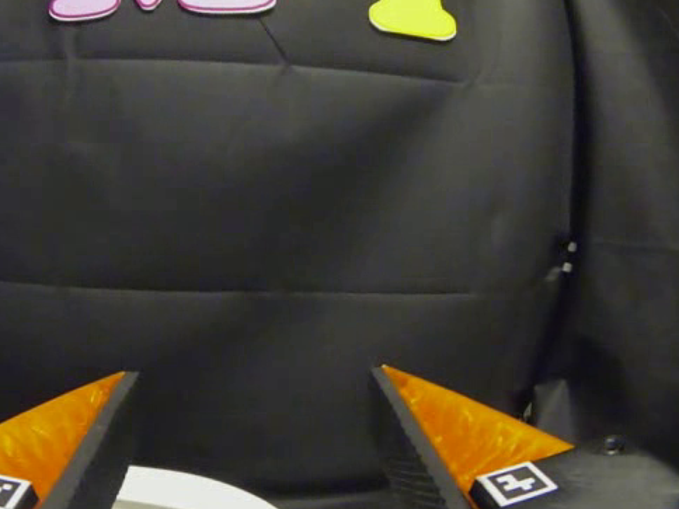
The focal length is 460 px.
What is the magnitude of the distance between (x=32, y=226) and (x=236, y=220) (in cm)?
31.1

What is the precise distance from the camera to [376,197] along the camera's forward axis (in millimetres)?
706

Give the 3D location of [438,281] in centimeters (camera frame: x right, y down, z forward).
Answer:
(16.7, 5.4, 76.5)

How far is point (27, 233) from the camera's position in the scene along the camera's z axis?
56.8 cm

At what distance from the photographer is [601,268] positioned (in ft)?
2.50

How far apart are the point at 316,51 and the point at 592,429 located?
93.7 cm

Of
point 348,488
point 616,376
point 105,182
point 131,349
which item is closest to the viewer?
point 105,182

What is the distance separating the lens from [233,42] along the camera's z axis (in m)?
0.60

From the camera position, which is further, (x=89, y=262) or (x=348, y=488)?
(x=348, y=488)

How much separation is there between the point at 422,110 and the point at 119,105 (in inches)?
18.62

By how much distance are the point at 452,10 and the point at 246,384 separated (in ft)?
2.65

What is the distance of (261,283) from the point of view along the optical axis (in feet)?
2.24

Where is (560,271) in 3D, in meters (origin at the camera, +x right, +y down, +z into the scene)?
(0.440, 0.051, 0.842)

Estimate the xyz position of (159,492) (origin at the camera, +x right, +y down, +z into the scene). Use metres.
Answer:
(-0.178, 0.310, 0.415)

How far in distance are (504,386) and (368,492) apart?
0.36 m

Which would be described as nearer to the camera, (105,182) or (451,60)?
(105,182)

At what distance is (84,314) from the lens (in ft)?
2.02

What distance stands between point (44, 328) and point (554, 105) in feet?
3.25

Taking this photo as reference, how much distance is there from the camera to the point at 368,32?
0.66m

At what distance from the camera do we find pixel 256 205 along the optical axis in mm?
658

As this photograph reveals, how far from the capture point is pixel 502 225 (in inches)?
30.70

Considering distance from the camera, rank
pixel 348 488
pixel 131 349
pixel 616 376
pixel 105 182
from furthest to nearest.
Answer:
1. pixel 348 488
2. pixel 616 376
3. pixel 131 349
4. pixel 105 182

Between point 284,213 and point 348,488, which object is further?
point 348,488
